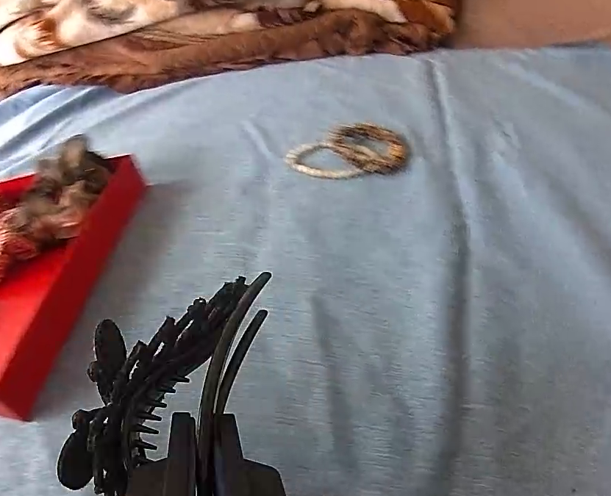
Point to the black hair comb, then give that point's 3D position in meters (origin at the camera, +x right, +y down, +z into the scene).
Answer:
[155, 370], at (-0.042, 0.035, 0.119)

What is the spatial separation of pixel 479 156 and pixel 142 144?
1.076 ft

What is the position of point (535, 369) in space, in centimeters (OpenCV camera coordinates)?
(12.1, 5.6, 20.4)

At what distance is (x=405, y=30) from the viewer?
0.499 meters

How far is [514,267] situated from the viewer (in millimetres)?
252

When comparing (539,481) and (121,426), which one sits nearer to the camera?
(121,426)

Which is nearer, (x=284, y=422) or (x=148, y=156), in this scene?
(x=284, y=422)

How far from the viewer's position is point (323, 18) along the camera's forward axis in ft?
1.648

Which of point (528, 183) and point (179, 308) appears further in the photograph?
point (528, 183)

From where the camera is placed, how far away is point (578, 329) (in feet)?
0.702

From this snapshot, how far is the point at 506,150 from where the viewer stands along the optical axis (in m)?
0.332

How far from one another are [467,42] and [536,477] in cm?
50.6

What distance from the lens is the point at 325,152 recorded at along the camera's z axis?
1.201ft

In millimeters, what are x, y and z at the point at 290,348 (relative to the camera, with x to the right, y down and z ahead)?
(-7, 54, 238)

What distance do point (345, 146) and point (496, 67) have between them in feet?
0.784

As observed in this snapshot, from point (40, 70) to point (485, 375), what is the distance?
30.96 inches

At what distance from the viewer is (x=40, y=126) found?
551 mm

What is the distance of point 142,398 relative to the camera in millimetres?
116
